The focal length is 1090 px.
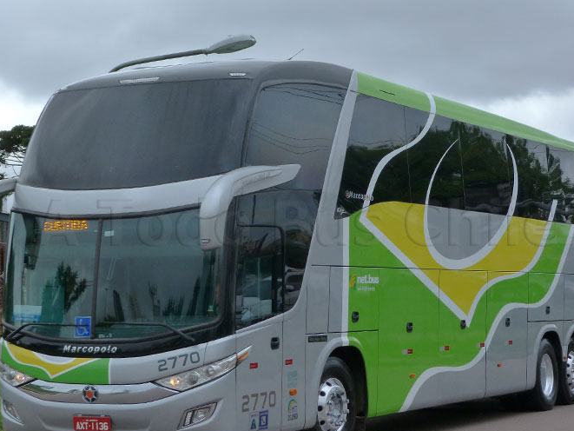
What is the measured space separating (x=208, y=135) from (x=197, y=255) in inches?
49.7

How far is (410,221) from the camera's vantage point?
13.7 meters

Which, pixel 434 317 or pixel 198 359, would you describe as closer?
pixel 198 359

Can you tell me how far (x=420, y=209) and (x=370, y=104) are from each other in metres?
1.66

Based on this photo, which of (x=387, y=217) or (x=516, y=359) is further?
(x=516, y=359)

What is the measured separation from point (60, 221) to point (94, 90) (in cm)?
167

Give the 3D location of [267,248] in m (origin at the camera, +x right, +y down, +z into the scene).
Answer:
(-0.19, 0.34, 11.07)

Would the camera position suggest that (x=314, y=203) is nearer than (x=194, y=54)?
Yes

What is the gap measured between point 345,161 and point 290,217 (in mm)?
1261

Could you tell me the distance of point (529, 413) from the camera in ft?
57.3

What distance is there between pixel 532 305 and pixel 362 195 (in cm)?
566

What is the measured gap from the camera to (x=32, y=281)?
11.0m

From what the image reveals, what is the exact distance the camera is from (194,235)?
34.3 ft

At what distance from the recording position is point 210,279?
10399 millimetres

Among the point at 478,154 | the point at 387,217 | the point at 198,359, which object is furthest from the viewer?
the point at 478,154

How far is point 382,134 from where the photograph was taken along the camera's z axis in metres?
13.1

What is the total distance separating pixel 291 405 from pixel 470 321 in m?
4.66

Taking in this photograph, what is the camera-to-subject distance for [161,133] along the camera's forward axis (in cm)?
1104

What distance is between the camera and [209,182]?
34.7 feet

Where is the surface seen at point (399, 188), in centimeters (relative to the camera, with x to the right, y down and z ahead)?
(139, -33, 1340)

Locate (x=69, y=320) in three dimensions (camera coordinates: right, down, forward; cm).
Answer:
(-212, 102, 1066)

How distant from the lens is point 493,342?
15.8 meters

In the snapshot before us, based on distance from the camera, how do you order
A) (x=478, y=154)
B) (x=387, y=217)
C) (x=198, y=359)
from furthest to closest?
(x=478, y=154) > (x=387, y=217) > (x=198, y=359)
